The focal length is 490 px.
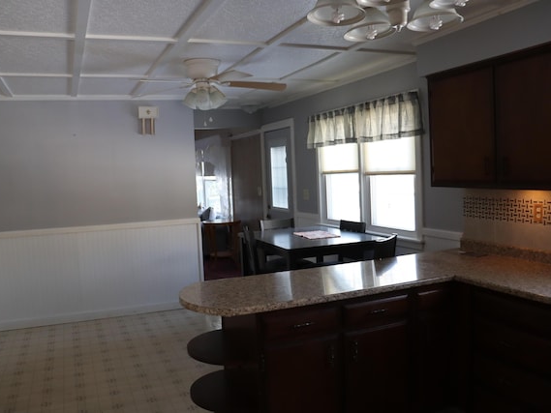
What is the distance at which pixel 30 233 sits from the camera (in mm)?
4762

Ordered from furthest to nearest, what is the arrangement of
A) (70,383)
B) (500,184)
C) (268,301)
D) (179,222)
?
(179,222) > (70,383) > (500,184) > (268,301)

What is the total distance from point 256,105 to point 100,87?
2385 millimetres

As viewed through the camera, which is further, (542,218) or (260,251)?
(260,251)

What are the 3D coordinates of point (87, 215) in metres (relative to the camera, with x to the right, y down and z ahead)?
(-1.93, 0.09, 4.96)

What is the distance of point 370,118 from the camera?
4356 mm

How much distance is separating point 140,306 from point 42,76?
251cm

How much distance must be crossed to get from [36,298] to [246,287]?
3.22 metres

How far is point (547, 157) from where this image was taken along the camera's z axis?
257 cm

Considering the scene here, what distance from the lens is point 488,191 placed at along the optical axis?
3281mm

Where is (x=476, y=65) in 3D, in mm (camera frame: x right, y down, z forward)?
(1190, -836, 2915)

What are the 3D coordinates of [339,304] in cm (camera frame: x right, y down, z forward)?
(32, 48, 243)

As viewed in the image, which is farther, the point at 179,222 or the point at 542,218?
the point at 179,222

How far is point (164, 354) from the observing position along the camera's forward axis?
397cm

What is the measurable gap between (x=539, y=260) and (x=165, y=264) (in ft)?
11.9

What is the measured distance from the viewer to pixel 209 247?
25.7 feet

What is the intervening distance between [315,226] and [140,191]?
1.88 metres

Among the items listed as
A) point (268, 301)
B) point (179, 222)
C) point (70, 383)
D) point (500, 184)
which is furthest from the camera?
point (179, 222)

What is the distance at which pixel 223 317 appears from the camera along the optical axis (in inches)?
101

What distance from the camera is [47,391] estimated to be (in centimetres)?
338

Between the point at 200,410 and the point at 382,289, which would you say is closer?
the point at 382,289

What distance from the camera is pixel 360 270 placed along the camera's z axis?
114 inches

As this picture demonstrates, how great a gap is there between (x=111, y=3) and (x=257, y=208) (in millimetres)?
4929
